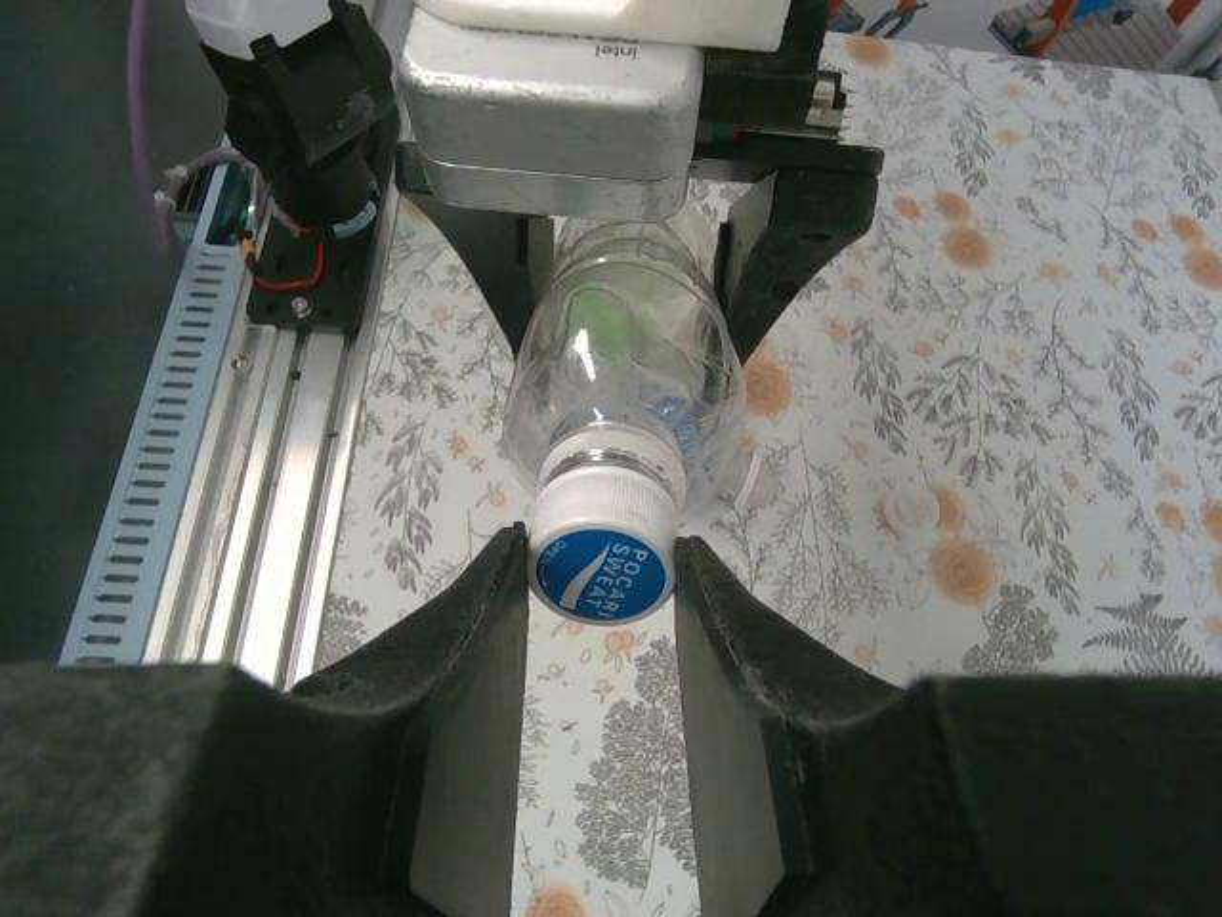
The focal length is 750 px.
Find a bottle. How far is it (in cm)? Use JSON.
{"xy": [625, 409], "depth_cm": 16.3}
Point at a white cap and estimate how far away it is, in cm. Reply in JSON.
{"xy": [604, 520], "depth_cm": 13.6}
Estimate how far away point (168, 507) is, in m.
0.43
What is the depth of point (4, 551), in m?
0.41
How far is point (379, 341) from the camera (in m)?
0.49
